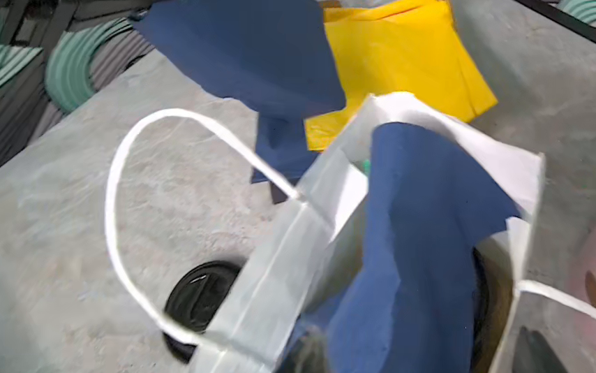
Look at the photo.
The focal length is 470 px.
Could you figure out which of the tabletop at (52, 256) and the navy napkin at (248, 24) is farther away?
The tabletop.
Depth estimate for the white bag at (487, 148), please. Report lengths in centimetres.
25.1 cm.
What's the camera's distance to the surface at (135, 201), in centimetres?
62.2 cm.
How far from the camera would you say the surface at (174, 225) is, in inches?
23.4 in.
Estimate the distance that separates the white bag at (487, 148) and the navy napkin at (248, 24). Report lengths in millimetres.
217 mm.
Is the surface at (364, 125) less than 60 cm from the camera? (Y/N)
Y.
